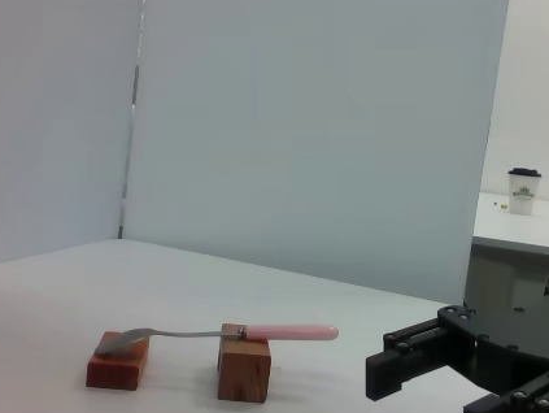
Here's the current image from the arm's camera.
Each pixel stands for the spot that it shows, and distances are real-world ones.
the spot at pixel (282, 321) distance from the spot at pixel (121, 385): 215 millimeters
relative depth the spot at pixel (247, 153) wrt the spot at pixel (121, 385): 413 millimeters
less depth (the spot at pixel (534, 64) vs the spot at pixel (249, 99)): the spot at pixel (249, 99)
the spot at pixel (255, 386) z distance from camera: 488 millimeters
the spot at pixel (0, 285) depth estimate: 690 millimeters
